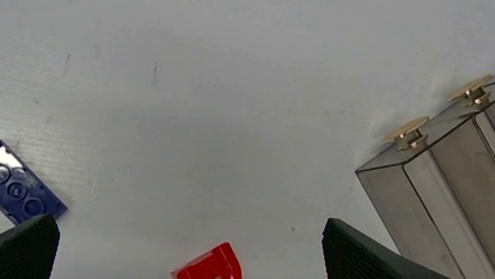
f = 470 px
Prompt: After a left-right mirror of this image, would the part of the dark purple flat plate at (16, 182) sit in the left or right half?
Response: right

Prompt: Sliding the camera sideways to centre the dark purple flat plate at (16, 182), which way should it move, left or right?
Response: left

